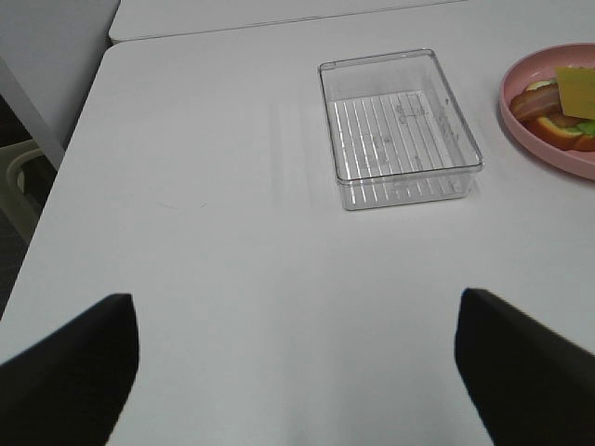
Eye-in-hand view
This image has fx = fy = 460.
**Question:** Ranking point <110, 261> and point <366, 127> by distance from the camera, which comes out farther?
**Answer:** Point <366, 127> is further.

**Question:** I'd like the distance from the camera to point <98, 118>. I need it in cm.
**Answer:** Its depth is about 58.1 centimetres.

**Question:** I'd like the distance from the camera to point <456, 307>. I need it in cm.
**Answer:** Roughly 37.6 centimetres.

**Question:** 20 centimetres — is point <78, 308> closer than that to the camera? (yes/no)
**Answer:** no

